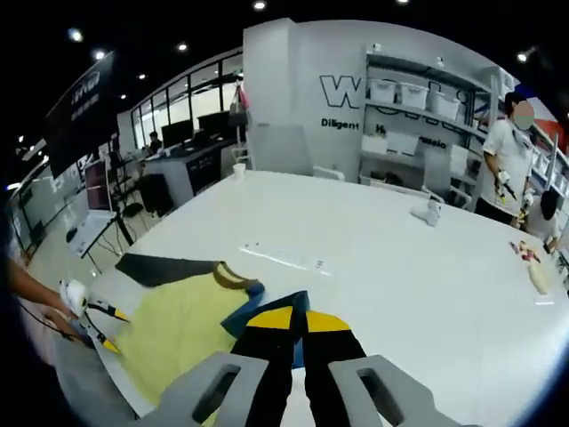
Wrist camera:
Q: Find the depth of the yellow garment at pixel column 173, row 334. I need it in cm.
A: 30.2 cm
Q: What's the z-distance of the point at column 400, row 257 from the camera in cm?
A: 49.8 cm
Q: What is the distance between the camera and the template at pixel column 284, row 259 in cm?
A: 51.4 cm
